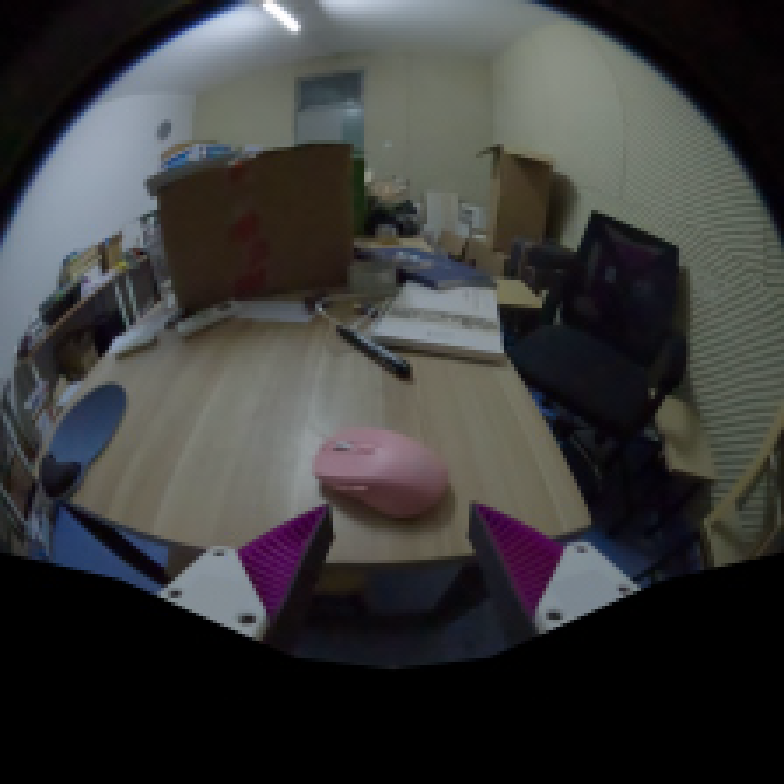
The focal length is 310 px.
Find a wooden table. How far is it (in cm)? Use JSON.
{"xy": [211, 421], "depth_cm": 29.9}
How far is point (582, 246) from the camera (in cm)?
97.9
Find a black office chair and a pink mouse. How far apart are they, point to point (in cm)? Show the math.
Black office chair: at (617, 323), depth: about 93.1 cm
Pink mouse: at (383, 470), depth: about 21.6 cm
Difference across the image: about 94.2 cm
Depth difference = 93.1 - 21.6 = 71.5 cm
Distance = sqrt(difference across the image^2 + depth difference^2) = sqrt(94.2^2 + 71.5^2) = 118.3 cm
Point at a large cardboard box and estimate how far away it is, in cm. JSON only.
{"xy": [257, 222], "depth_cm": 48.3}
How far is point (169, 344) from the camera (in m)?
0.447
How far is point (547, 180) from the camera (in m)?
1.475
